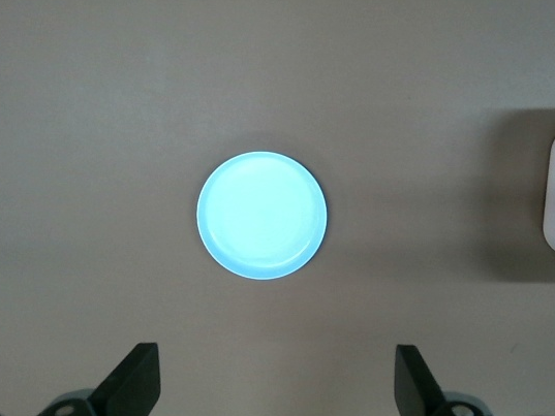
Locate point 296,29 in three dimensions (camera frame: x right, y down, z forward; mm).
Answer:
(26, -247, 555)

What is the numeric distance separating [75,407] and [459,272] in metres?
0.584

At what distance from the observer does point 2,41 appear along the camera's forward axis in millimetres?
582

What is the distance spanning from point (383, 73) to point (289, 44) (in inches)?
5.40

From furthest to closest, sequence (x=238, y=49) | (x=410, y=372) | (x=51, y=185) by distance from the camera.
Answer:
(x=51, y=185) > (x=238, y=49) > (x=410, y=372)

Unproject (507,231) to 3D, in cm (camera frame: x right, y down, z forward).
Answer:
(34.6, 3.6, 57.7)

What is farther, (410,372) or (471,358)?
(471,358)

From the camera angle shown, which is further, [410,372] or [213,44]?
[213,44]

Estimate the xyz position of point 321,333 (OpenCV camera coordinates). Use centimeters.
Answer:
(7.0, 19.6, 61.7)

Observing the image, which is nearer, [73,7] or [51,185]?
[73,7]

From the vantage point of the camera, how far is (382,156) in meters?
0.573

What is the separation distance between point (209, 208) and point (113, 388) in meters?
0.478

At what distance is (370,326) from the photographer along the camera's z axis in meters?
0.611

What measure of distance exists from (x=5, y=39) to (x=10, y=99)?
0.263ft

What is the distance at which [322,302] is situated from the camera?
0.610 meters

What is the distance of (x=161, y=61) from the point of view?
1.878 ft

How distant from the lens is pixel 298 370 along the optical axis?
2.059 ft

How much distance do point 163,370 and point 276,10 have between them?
0.565 meters

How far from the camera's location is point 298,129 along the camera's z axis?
1.885ft

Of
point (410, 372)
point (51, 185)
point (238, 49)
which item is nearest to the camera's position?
point (410, 372)

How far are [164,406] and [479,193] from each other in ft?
1.948

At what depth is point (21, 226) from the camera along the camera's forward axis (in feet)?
2.034

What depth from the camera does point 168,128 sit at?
585 mm
